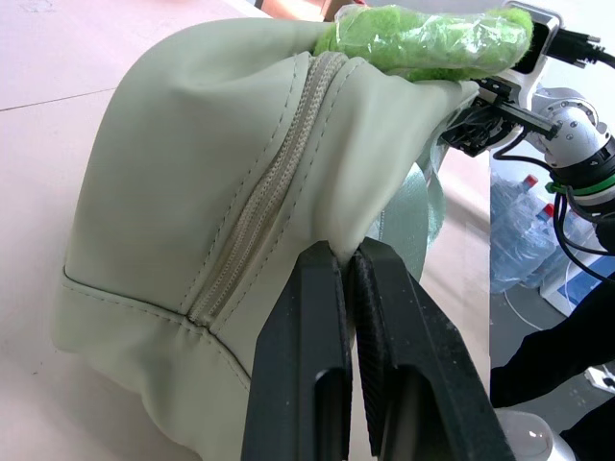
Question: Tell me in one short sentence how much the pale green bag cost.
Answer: The photo doesn't show what the bag cost, so I can't tell.

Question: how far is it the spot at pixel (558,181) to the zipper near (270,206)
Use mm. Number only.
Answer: 369

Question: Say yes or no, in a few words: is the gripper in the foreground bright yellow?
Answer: No, it's black.

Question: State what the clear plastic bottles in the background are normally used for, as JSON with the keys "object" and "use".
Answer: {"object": "clear plastic bottles", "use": "holding liquids such as drinking water"}

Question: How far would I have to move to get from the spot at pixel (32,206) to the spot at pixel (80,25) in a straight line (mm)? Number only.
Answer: 283

